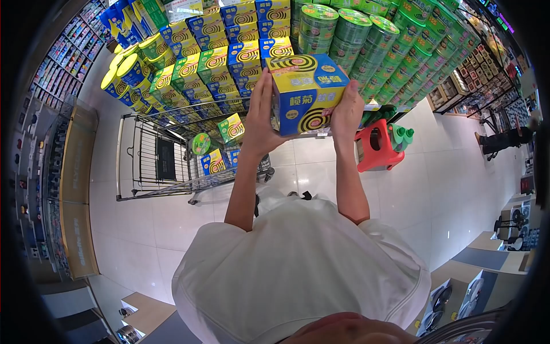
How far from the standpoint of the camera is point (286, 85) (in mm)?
257

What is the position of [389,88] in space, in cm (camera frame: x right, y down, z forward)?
(67.3, -46.5, 85.1)

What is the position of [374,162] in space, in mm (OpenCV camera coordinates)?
(789, -21, 1309)

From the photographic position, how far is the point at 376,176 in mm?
1527

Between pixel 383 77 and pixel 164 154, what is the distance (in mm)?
1340

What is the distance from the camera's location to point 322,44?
547 millimetres

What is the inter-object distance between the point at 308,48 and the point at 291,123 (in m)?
0.47

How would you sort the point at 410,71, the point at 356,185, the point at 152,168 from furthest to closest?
the point at 152,168 → the point at 410,71 → the point at 356,185

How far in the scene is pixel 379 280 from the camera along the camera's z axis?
0.19m

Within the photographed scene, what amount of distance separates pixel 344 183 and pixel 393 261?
0.646ft

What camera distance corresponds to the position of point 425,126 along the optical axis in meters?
1.59

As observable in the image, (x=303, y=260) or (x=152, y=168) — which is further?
(x=152, y=168)

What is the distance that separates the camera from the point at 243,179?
377 mm

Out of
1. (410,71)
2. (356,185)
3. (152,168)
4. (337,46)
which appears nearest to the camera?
(356,185)

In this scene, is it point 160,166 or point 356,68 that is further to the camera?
point 160,166

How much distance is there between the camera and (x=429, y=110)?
5.291 feet

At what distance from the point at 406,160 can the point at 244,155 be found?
6.025 feet

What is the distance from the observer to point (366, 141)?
1300mm

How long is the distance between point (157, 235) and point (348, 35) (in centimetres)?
215.6

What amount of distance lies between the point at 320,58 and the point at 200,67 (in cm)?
57.0

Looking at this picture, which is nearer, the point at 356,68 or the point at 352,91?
the point at 352,91

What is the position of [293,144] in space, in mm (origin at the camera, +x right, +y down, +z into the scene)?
(138, -188, 1608)

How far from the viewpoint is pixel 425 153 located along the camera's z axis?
151.3 centimetres
